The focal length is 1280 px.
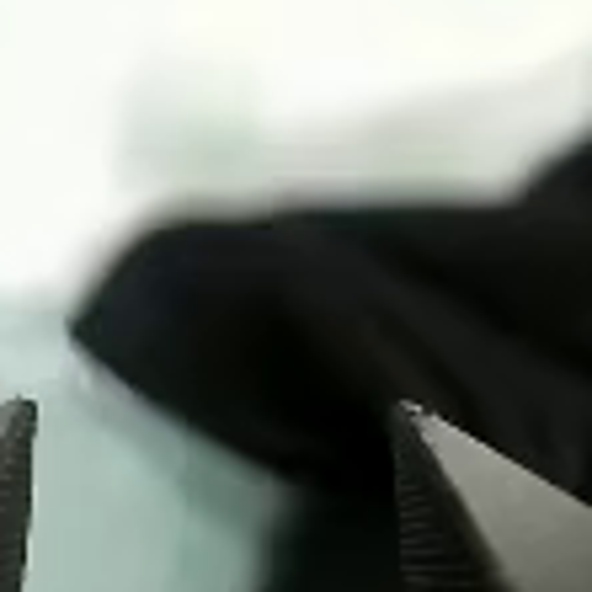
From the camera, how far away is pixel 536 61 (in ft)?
1.367

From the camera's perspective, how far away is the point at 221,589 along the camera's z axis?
350mm

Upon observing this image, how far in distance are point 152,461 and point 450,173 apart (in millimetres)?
132

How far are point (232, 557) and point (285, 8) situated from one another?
15.4 centimetres

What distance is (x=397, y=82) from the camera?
38.5 cm

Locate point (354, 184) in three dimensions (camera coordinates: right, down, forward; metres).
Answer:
(0.017, -0.033, 0.376)

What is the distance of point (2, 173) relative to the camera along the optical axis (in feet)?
1.033

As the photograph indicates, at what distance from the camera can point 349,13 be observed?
37.5cm

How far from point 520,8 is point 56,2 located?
0.162 m

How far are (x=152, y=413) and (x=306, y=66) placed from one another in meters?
0.109

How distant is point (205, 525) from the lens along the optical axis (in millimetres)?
347

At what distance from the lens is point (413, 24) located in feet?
1.277

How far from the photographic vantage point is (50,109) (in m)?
0.322

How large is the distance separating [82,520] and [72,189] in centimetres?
8.4

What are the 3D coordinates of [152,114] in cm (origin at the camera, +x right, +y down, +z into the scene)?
(-3.8, -4.8, 33.8)

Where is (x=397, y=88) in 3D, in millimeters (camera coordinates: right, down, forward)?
(30, -63, 385)

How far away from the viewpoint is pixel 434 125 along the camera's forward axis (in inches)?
15.46

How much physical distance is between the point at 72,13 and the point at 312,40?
0.075m
